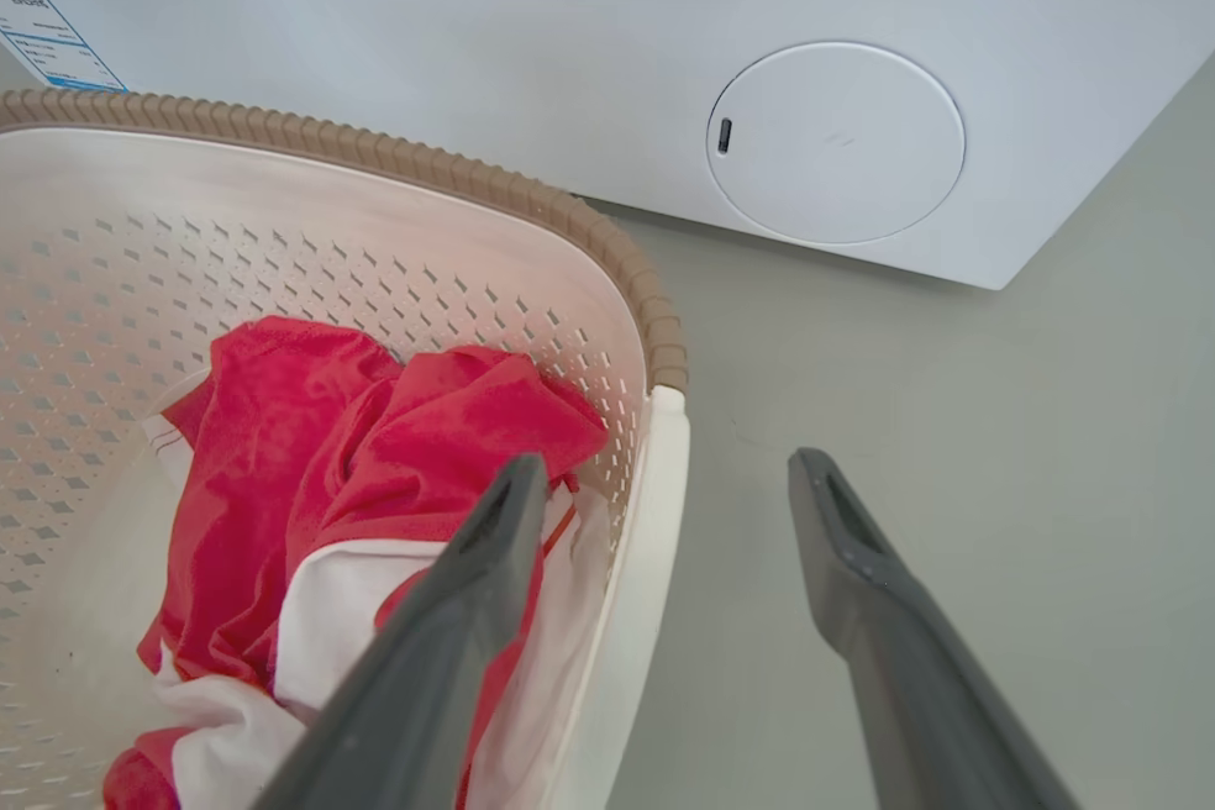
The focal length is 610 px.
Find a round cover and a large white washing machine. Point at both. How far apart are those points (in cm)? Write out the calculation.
Round cover: at (836, 143), depth ≈ 24.0 cm
Large white washing machine: at (608, 45), depth ≈ 22.7 cm
Gap across the image ≈ 9.5 cm
Depth gap = 24.0 - 22.7 = 1.3 cm
Total distance = √(gap across the image² + depth gap²) = √(9.5² + 1.3²) = 9.6 cm
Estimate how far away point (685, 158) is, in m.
0.272
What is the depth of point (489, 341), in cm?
22.4
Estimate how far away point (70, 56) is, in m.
0.326
